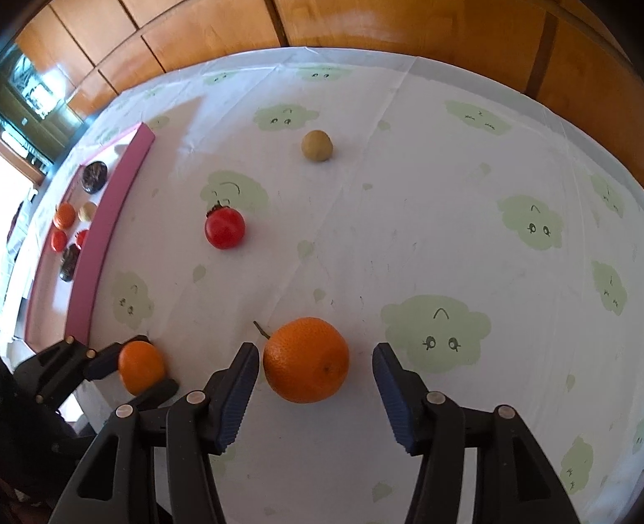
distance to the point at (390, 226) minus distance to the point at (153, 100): -17.1 cm.
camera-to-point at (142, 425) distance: 5.6 cm.
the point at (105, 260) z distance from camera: 19.3 cm.
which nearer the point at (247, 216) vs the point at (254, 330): The point at (254, 330).
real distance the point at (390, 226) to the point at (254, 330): 10.7 cm.
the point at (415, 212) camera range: 16.0 cm.
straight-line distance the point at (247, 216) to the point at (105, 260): 17.0 cm.
